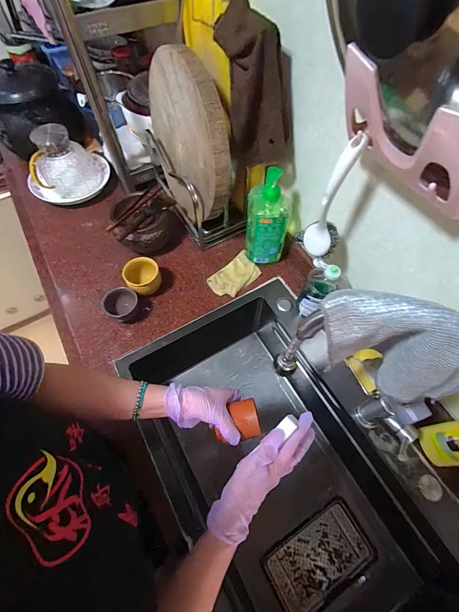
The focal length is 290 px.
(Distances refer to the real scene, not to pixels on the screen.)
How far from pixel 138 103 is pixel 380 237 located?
712mm

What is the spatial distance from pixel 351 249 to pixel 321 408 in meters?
0.47

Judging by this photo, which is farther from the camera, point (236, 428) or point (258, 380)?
point (258, 380)

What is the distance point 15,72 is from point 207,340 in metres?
0.88

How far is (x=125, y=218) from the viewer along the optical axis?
70.0 centimetres

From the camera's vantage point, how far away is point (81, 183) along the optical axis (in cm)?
87.0

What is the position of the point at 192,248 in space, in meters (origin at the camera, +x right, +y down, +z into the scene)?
(-0.099, -0.154, 0.780)

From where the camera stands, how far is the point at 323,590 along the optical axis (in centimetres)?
61.0

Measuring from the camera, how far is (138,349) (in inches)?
25.78

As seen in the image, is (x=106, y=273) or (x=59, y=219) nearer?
(x=106, y=273)

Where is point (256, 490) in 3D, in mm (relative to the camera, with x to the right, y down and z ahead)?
(36, 235, 370)

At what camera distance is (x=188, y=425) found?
45.4cm

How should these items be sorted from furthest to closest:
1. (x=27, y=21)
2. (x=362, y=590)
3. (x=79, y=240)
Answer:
(x=27, y=21), (x=79, y=240), (x=362, y=590)

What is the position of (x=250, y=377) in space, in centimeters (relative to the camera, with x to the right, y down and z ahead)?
(6.1, 20.3, 82.5)

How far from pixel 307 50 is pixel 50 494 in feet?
2.21

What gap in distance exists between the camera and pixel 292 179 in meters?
0.64

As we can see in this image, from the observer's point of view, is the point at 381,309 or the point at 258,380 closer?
the point at 381,309

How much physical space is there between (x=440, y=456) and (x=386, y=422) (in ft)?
0.38

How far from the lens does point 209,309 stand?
27.76 inches

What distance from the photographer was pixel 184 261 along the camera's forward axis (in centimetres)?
76.6

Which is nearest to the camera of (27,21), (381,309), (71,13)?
(381,309)

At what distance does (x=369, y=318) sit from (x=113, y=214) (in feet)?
2.14

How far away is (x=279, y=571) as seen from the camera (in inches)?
24.73
